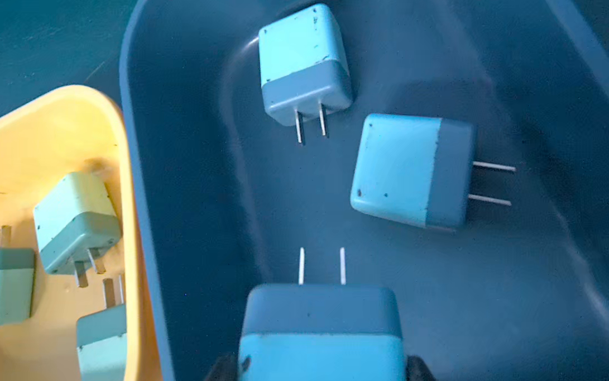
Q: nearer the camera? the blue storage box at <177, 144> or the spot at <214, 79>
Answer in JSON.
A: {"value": "blue storage box at <177, 144>"}
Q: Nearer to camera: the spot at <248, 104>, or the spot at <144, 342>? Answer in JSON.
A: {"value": "spot at <144, 342>"}
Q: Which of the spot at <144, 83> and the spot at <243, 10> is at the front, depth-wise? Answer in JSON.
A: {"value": "spot at <144, 83>"}
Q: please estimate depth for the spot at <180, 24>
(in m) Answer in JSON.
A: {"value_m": 0.191}
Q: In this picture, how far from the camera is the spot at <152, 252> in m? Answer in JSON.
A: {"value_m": 0.148}
